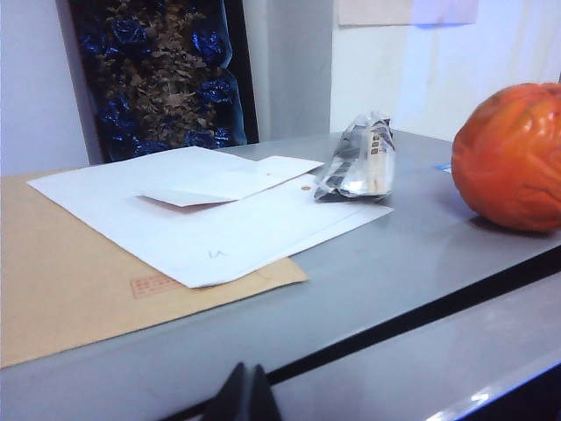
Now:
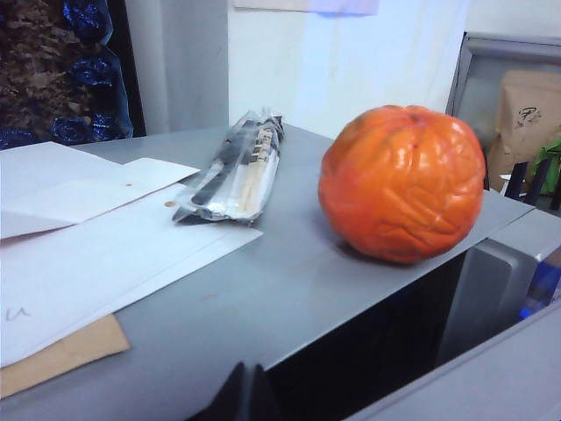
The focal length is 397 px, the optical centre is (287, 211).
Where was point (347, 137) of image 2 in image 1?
[483, 113]
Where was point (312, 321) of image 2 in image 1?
[460, 272]
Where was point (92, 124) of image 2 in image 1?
[214, 136]
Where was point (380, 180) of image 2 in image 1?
[522, 146]
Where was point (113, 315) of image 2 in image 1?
[289, 258]
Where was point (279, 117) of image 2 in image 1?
[387, 120]
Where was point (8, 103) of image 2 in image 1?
[150, 119]
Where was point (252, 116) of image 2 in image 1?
[362, 120]
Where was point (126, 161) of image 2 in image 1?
[259, 159]
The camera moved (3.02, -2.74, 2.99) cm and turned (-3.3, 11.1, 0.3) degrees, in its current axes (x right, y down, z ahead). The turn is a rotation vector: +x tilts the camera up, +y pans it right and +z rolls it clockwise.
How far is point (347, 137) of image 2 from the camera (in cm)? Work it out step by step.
In image 1: (483, 113)
Lens distortion: small
Without the rotation = (483, 113) rotated by (3.3, -11.1, -0.3) degrees = (396, 96)
Shift in x = 396 − 347 = 49 px
Pixels from centre = 396 − 287 = 109 px
Depth = (focal length × move right − pixels from centre × move ahead) ÷ shift = (397 × 3.02 − 109 × 2.99) ÷ 49 = (1198.94 − 325.91) ÷ 49 = 873.03 ÷ 49 = 17.8 cm
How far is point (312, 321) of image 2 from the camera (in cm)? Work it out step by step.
In image 1: (460, 272)
Lens distortion: small
Without the rotation = (460, 272) rotated by (3.3, -11.1, -0.3) degrees = (374, 245)
Shift in y = 245 − 321 = -76 px
Pixels from centre = 245 − 211 = 34 px
Depth = (focal length × move down − pixels from centre × move ahead) ÷ shift = (397 × (-2.74) − 34 × 2.99) ÷ (-76) = (-1087.78 − 101.66) ÷ (-76) = -1189.44 ÷ (-76) = 15.7 cm
